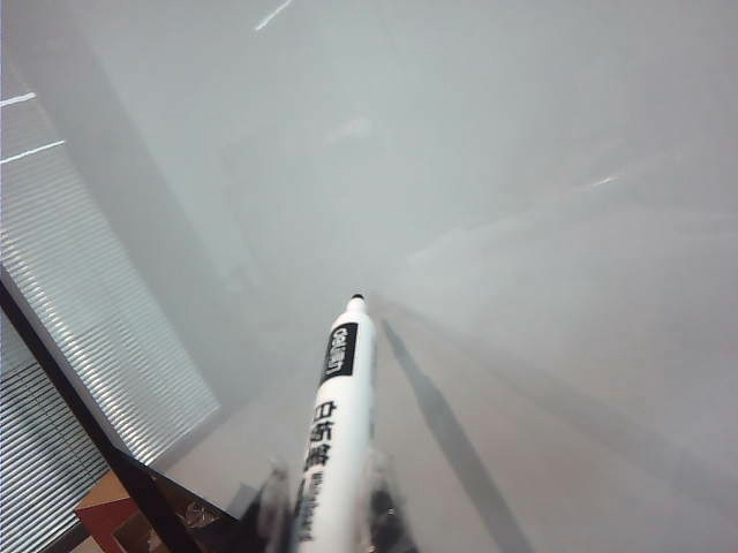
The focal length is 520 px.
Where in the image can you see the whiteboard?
(518, 172)

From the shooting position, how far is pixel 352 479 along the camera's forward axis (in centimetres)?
10.6

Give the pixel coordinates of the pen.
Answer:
[339,426]
